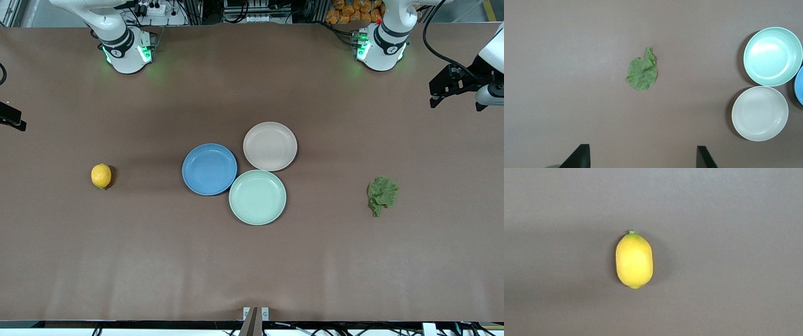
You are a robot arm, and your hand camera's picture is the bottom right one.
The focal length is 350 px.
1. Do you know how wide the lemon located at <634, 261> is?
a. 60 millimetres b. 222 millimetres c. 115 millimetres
a
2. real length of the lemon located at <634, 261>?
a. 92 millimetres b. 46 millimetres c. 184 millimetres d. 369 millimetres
a
